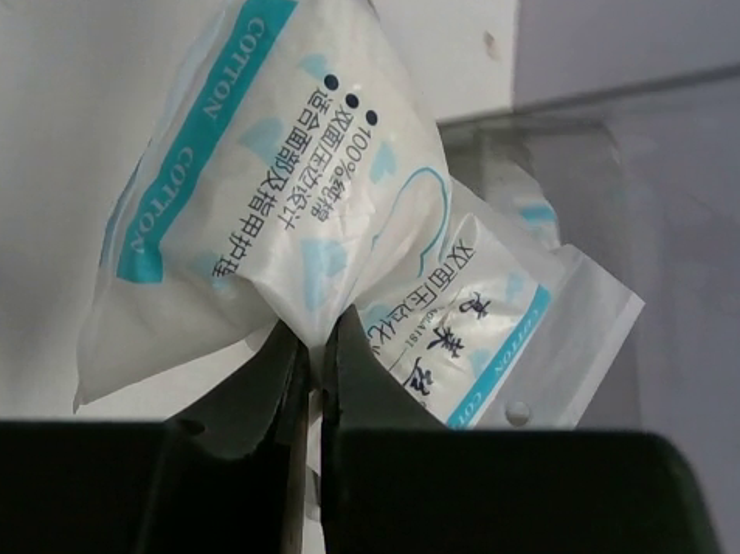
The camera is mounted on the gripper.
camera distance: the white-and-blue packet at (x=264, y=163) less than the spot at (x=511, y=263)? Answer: Yes
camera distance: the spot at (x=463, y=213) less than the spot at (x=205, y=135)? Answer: No
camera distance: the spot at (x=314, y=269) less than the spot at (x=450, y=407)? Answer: Yes
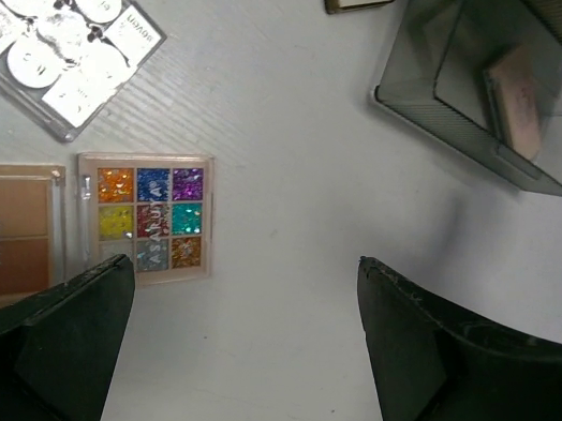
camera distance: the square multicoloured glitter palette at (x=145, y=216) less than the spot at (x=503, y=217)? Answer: Yes
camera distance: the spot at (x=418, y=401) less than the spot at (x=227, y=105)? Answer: Yes
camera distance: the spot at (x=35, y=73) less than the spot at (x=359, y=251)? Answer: Yes
